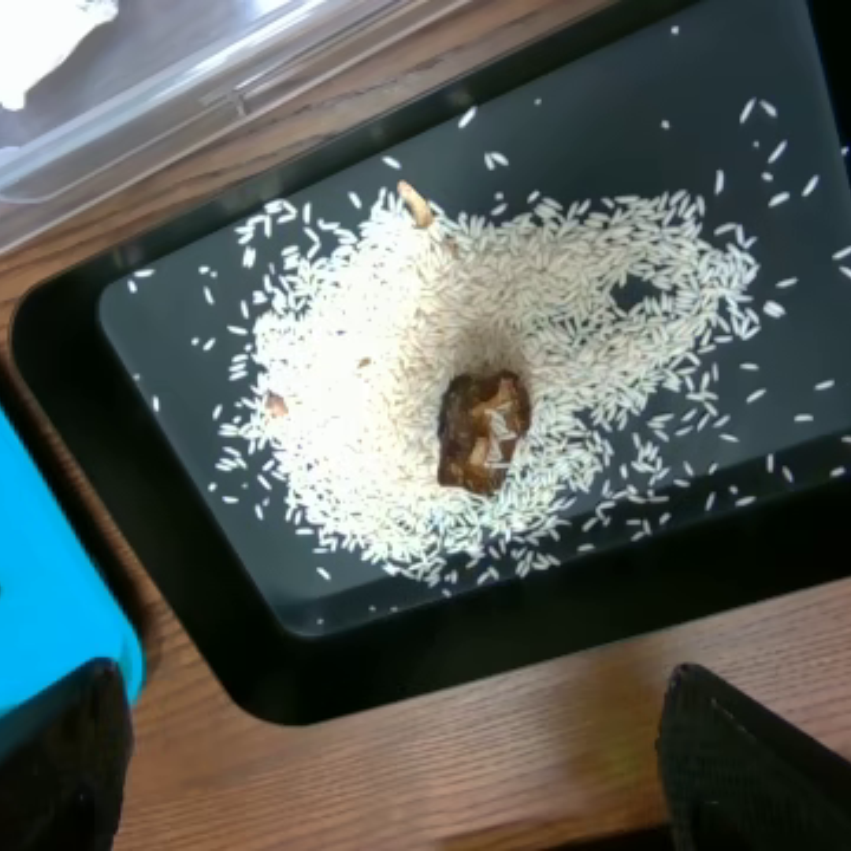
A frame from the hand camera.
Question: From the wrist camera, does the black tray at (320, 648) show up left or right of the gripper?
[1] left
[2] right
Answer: 1

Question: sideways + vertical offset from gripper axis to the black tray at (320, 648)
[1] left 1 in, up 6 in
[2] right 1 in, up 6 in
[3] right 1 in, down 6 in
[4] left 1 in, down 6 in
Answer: 4

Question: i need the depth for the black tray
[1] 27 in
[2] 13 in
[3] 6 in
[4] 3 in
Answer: 2

